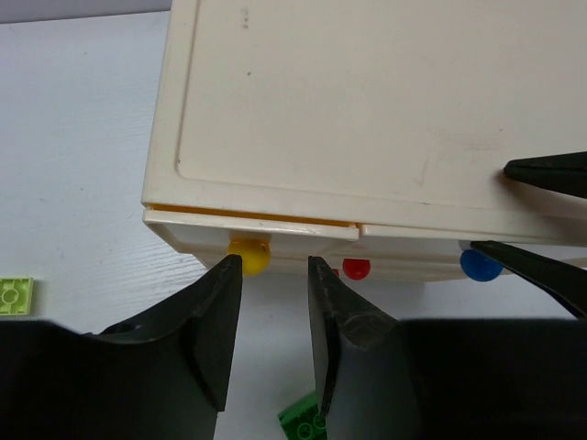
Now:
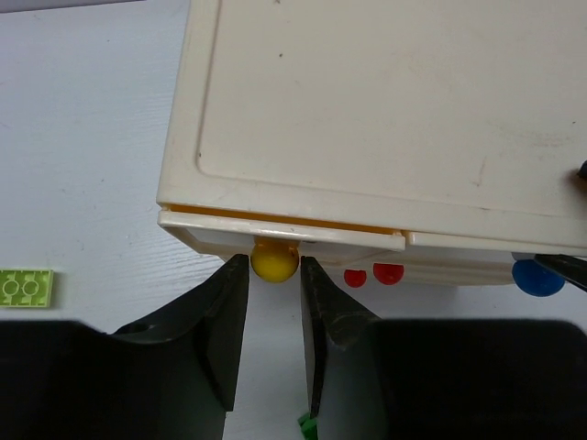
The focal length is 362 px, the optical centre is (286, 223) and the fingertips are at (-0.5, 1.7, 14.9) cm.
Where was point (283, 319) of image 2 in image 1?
[261, 319]
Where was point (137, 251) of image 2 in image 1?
[117, 258]
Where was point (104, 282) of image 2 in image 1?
[84, 289]
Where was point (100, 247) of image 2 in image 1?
[80, 254]
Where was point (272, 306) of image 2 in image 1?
[249, 306]
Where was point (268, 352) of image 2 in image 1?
[246, 351]
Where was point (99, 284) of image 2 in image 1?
[80, 290]
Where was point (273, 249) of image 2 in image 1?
[247, 245]
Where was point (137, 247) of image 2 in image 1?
[117, 253]
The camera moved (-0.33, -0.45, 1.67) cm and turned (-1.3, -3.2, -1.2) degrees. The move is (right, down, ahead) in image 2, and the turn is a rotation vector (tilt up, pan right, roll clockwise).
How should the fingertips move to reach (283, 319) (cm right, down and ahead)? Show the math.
Match in image 1: (261, 319)
Lens distortion: small
Corrected for the turn = (261, 319) rotated by (1.3, 3.2, 1.2) degrees = (279, 310)
Shift in y = 310 - 319 = -9 px, too small to triangulate
Depth by eye ≈ 33.3 cm
Right of the camera = (x - centre x) × depth / focal length = (283 - 286) × 33.3 / 362 = -0.3 cm
Down from the camera = (y - centre y) × depth / focal length = (319 - 223) × 33.3 / 362 = 8.8 cm
Offset = (right, down, depth) - fingertips = (-0.3, 8.8, 33.3) - (-0.5, 1.7, 14.9) = (0.2, 7.1, 18.4) cm
Between the fingers? no
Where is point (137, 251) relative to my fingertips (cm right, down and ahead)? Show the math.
Match in image 1: (117, 258)
Lens distortion: small
Corrected for the turn = (117, 258) rotated by (1.3, 3.2, 1.2) degrees = (141, 246)
Shift in y = 246 - 251 = -5 px, too small to triangulate
Depth by eye ≈ 33.5 cm
Right of the camera = (x - centre x) × depth / focal length = (137 - 286) × 33.5 / 362 = -13.8 cm
Down from the camera = (y - centre y) × depth / focal length = (251 - 223) × 33.5 / 362 = 2.6 cm
Offset = (right, down, depth) - fingertips = (-13.8, 2.6, 33.5) - (-0.5, 1.7, 14.9) = (-13.3, 0.9, 18.6) cm
Between the fingers? no
